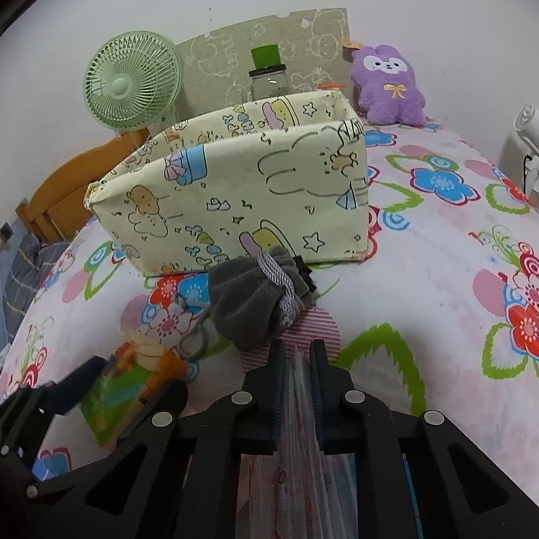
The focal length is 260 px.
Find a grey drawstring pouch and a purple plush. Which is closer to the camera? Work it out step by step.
Grey drawstring pouch: pixel (257, 302), depth ≈ 12.8 cm
Purple plush: pixel (388, 85), depth ≈ 34.8 cm
Compare the depths: 12.8 < 34.8
Answer: grey drawstring pouch
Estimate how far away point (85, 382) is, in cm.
9.9
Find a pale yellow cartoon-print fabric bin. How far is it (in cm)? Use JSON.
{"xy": [232, 198], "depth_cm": 13.8}
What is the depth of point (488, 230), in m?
0.174
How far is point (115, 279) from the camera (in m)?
0.220
